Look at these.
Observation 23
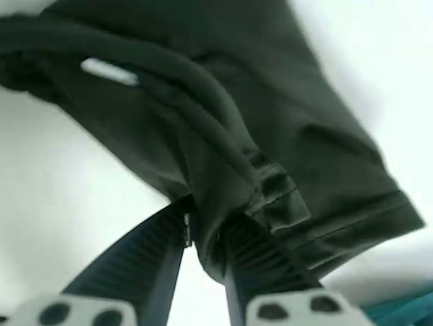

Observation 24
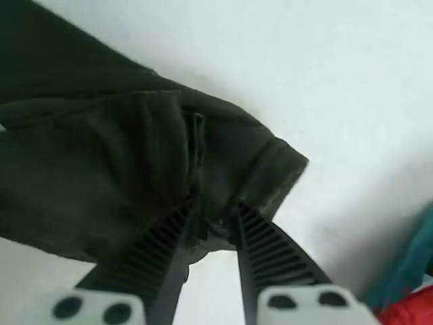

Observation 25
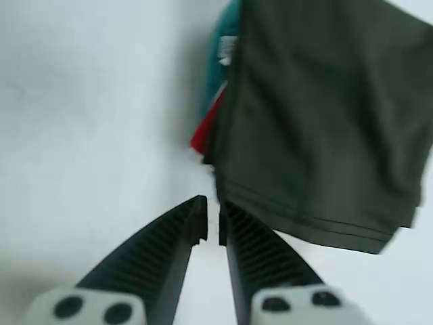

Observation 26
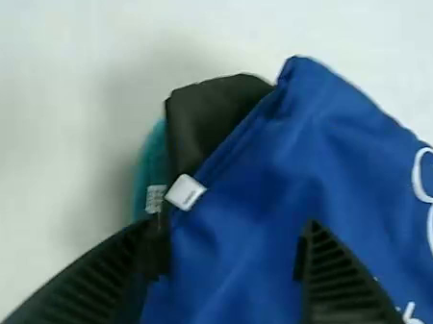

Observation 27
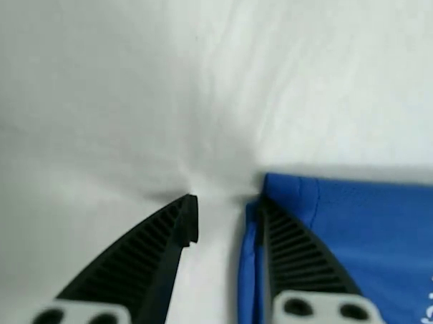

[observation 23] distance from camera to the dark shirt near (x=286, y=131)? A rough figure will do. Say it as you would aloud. one hundred seventy-four millimetres
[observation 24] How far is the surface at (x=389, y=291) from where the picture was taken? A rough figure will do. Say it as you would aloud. one hundred eighty-three millimetres
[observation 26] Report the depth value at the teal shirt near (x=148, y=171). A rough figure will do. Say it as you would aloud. two hundred fifty-two millimetres
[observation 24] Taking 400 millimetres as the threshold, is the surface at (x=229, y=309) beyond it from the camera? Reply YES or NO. NO
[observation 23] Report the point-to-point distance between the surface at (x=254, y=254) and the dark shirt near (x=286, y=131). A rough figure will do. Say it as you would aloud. ninety-one millimetres
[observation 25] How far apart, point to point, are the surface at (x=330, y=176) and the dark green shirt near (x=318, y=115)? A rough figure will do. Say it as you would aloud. thirty-nine millimetres
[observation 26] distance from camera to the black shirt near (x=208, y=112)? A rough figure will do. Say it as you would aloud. two hundred one millimetres
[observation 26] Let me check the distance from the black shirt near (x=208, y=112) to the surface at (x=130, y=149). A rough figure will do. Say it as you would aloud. eighty-eight millimetres
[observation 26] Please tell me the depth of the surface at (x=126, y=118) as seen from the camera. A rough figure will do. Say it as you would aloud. two hundred seventy-two millimetres
